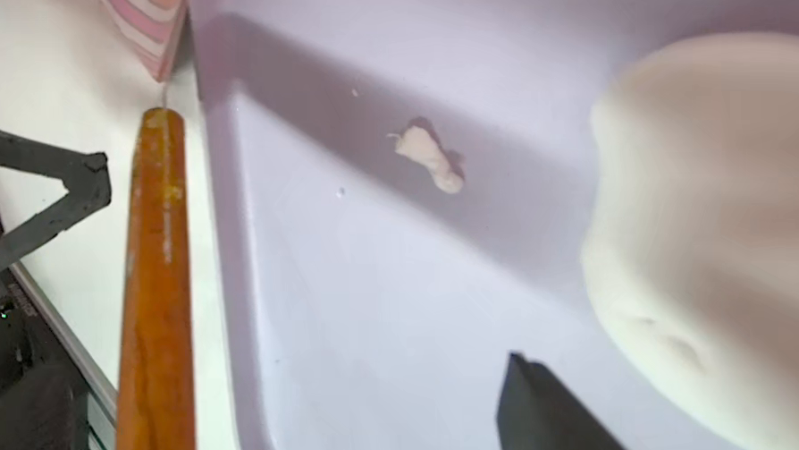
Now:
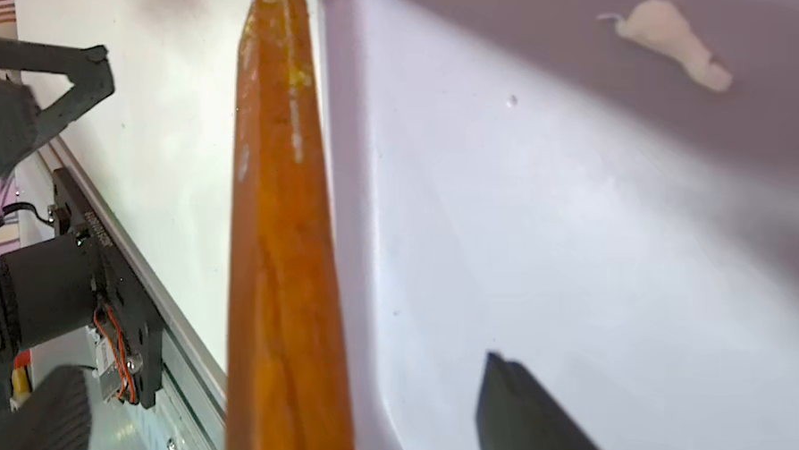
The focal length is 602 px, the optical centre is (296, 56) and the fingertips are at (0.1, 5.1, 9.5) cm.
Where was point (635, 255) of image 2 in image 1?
[416, 306]
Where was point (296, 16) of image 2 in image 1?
[173, 138]
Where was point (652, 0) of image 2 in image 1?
[415, 127]
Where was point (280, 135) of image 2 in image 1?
[154, 242]
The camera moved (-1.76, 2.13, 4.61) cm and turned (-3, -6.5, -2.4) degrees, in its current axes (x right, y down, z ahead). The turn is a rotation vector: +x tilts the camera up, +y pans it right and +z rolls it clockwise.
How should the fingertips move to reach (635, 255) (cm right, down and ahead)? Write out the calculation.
Match in image 1: (416, 306)
Lens distortion: small
With the camera's turn undone = (416, 306) rotated by (3, 6.5, 2.4) degrees = (476, 282)
Shift in x = 476 − 635 = -159 px
Pixels from centre = 476 − 296 = 180 px
Depth = (focal length × move right − pixels from centre × move ahead) ÷ shift = (602 × (-1.76) − 180 × 4.61) ÷ (-159) = (-1059.52 − 829.8) ÷ (-159) = -1889.32 ÷ (-159) = 11.9 cm
Right of the camera ≈ 6.7 cm
Down from the camera ≈ 3.7 cm
From the fingertips = (right, down, depth) − fingertips = (6.7, 3.7, 11.9) − (0.1, 5.1, 9.5) = (6.6, -1.4, 2.4) cm
Between the fingers? no
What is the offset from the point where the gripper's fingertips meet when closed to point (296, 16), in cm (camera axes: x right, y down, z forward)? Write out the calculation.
Match in image 1: (173, 138)
Lens distortion: small, but non-square pixels can throw off triangulation
Depth by eye ≈ 14.8 cm
Right of the camera = (x − centre x) × depth ÷ focal length = (296 − 296) × 14.8 ÷ 602 = 0.0 cm
Down from the camera = (y − centre y) × depth ÷ focal length = (16 − 56) × 14.8 ÷ 602 = -1.0 cm
From the fingertips = (right, down, depth) − fingertips = (0.0, -1.0, 14.8) − (0.1, 5.1, 9.5) = (-0.1, -6.1, 5.3) cm
Between the fingers? no
